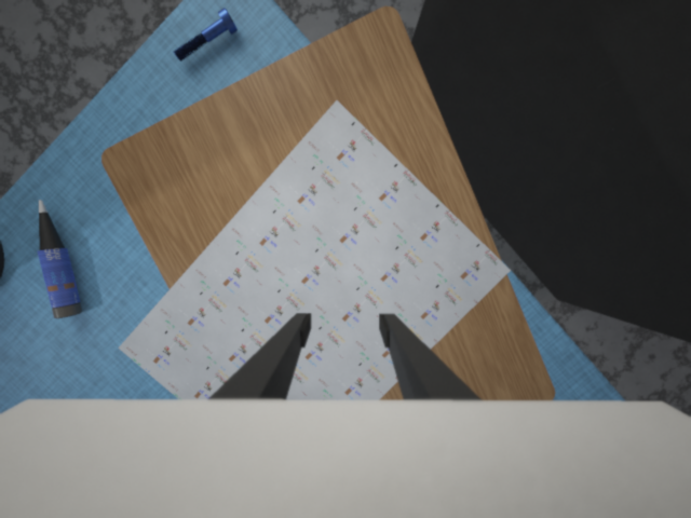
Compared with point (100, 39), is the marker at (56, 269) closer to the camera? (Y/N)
Y
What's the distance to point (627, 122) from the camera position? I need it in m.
roughly 0.417 m
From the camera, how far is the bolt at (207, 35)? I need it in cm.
roughly 21.0 cm
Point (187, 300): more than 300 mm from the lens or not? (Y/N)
N
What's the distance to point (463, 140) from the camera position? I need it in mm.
roughly 794 mm
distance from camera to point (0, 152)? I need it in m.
roughly 1.052 m
